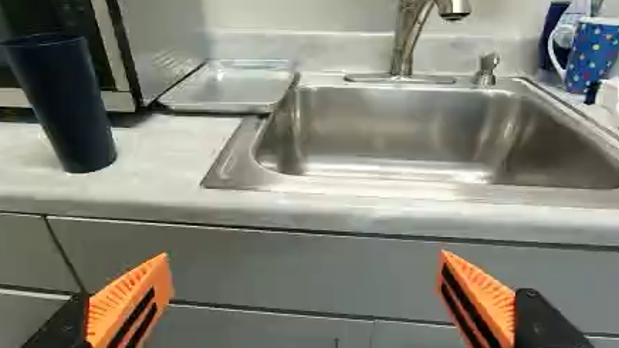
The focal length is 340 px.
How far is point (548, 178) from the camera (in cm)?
58.5
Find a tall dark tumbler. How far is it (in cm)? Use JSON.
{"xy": [50, 64], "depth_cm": 37.9}
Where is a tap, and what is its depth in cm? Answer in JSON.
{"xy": [450, 0], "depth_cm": 54.5}
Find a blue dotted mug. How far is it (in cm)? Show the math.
Pixel: (598, 40)
Edges: (574, 40), (612, 65)
Apparent size = sqrt((612 - 574)**2 + (65 - 40)**2) = 45 px
Actual size ~ 8.7 cm
Distance from the camera = focal length * actual size / apparent size = 340 * 8.7 / 45 = 65.7 cm
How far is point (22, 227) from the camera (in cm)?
45.7
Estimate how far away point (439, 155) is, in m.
0.826
